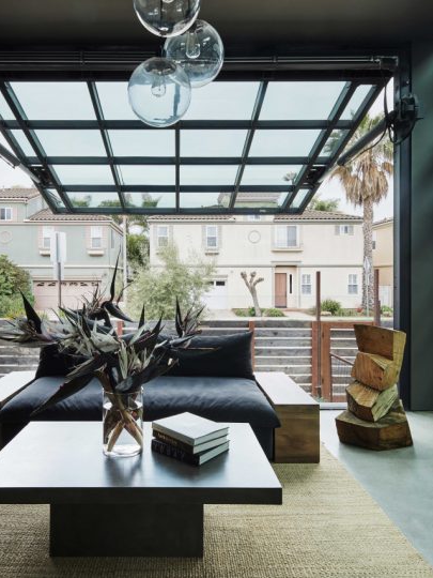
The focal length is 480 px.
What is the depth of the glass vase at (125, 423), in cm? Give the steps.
Endpoints: (122, 394), (122, 457)
True span ≈ 23.6 cm
Apparent span = 457 - 394 = 63 px
Depth = focal length × true span / apparent span = 480 × 23.6 / 63 = 179.8 cm
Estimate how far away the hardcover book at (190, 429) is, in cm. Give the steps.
Endpoints: (152, 422), (228, 432)
True span ≈ 28.7 cm
Apparent span = √((228 - 152)² + (432 - 422)²) = 77 px
Depth = focal length × true span / apparent span = 480 × 28.7 / 77 = 178.9 cm
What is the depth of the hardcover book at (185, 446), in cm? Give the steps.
Endpoints: (152, 441), (229, 441)
True span ≈ 28.1 cm
Apparent span = 229 - 152 = 77 px
Depth = focal length × true span / apparent span = 480 × 28.1 / 77 = 175.2 cm
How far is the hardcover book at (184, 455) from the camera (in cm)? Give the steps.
Endpoints: (151, 448), (228, 451)
True span ≈ 28.1 cm
Apparent span = √((228 - 151)² + (451 - 448)²) = 77 px
Depth = focal length × true span / apparent span = 480 × 28.1 / 77 = 175.2 cm
